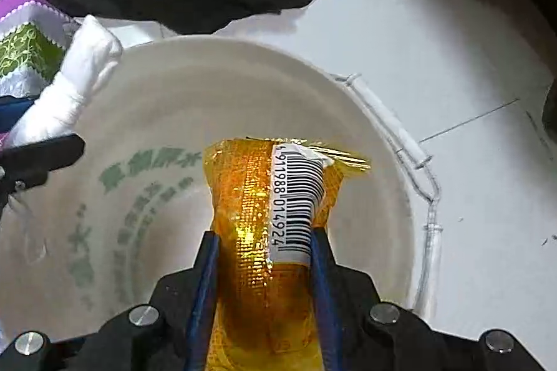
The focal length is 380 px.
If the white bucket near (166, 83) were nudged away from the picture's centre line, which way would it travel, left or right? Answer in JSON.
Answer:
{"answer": "left"}
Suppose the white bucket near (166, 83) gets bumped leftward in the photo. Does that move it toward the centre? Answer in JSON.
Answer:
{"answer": "no"}
